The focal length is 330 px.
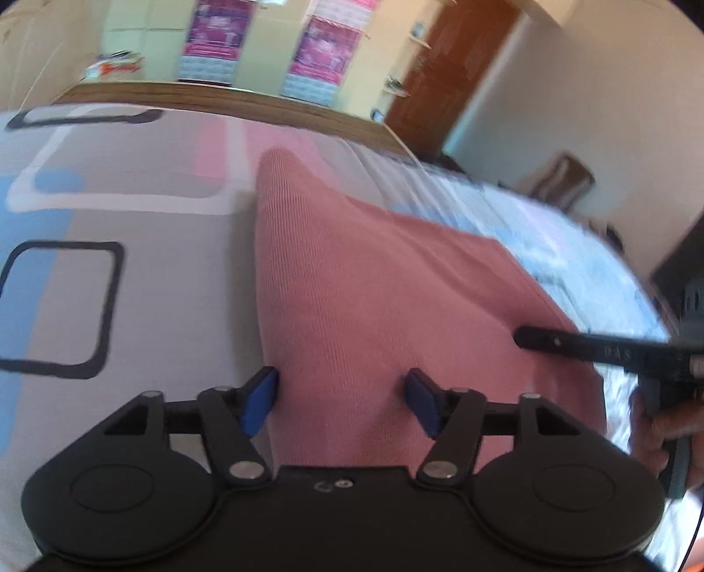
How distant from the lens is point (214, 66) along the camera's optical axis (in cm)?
160.3

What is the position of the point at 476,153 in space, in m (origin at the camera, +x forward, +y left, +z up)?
(2.806, -1.302, 1.403)

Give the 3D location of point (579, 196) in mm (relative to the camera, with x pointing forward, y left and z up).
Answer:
(1888, -1757, 744)

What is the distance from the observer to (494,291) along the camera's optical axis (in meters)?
0.255

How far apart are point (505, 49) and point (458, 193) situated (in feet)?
10.320

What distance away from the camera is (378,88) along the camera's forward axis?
2091 millimetres

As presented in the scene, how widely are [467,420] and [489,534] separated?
4.3 centimetres

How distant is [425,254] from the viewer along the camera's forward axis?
0.820 feet

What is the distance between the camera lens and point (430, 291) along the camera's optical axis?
0.722ft

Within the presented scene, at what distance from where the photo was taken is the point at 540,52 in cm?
191.6

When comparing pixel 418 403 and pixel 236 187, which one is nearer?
pixel 418 403

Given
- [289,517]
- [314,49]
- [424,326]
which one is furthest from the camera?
[314,49]

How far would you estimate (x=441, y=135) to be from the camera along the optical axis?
299.6 centimetres

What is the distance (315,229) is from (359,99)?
2.402 m

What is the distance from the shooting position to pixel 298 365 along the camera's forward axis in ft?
0.473

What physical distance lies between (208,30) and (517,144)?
259.1 centimetres

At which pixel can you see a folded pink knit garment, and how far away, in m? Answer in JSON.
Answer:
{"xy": [374, 308], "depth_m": 0.178}

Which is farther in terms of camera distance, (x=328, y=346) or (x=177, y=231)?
(x=177, y=231)
